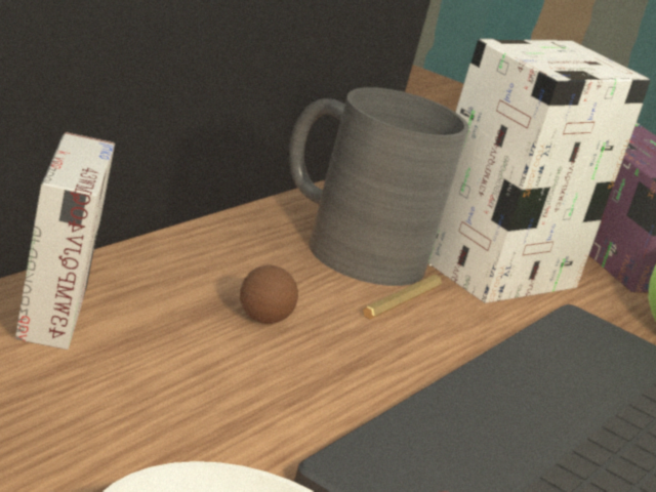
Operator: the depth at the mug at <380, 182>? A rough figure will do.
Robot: 80 centimetres from the camera.
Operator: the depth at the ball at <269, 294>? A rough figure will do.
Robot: 73 centimetres from the camera.
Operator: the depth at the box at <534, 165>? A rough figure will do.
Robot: 81 centimetres from the camera.
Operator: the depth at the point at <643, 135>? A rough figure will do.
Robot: 99 centimetres from the camera.
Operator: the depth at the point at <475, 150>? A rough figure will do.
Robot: 84 centimetres from the camera.
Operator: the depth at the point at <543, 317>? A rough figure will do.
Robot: 82 centimetres from the camera.
